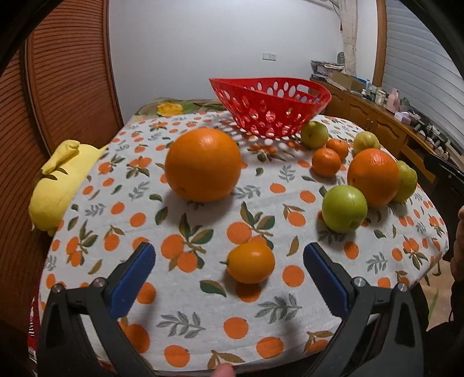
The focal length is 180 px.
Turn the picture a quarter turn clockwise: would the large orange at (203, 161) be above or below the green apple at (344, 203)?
above
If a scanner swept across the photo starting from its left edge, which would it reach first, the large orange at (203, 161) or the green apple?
the large orange
